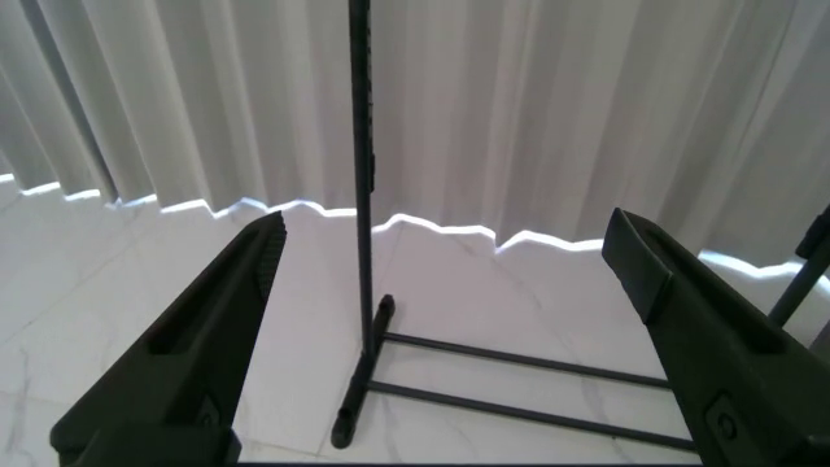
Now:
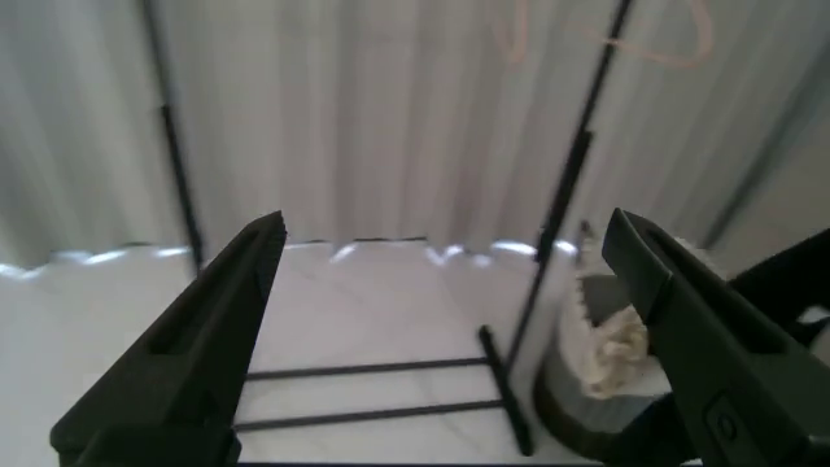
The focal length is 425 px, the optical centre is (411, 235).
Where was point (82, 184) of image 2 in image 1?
[271, 135]
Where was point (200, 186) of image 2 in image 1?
[370, 143]
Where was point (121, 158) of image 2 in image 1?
[305, 112]
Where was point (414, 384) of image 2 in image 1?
[578, 391]
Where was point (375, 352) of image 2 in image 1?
[533, 343]
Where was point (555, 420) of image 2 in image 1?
out of view
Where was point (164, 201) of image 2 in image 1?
[336, 158]
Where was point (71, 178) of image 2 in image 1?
[264, 128]
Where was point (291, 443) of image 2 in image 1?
[427, 419]
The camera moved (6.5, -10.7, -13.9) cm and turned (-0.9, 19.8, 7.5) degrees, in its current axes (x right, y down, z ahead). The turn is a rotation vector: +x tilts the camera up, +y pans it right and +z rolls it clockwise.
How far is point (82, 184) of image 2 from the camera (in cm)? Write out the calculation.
Match in image 1: (271, 135)
Lens distortion: small
With the camera's turn undone = (271, 135) rotated by (0.9, -19.8, -7.5) degrees = (61, 140)
Parallax in y = 140 − 184 = -44 px
Pixels from centre = 140 − 235 = -95 px
Depth = (focal length × move down − pixels from centre × move ahead) ÷ parallax = (425 × (-10.7) − (-95) × (-13.9)) ÷ (-44) = (-4547.5 − 1320.5) ÷ (-44) = -5868 ÷ (-44) = 133.4 cm
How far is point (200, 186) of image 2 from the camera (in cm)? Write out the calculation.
Match in image 1: (370, 143)
Lens distortion: small
With the camera's turn undone = (370, 143) rotated by (0.9, -19.8, -7.5) degrees = (196, 143)
Parallax in y = 143 − 186 = -43 px
Pixels from centre = 143 − 235 = -92 px
Depth = (focal length × move down − pixels from centre × move ahead) ÷ parallax = (425 × (-10.7) − (-92) × (-13.9)) ÷ (-43) = (-4547.5 − 1278.8) ÷ (-43) = -5826.3 ÷ (-43) = 135.5 cm
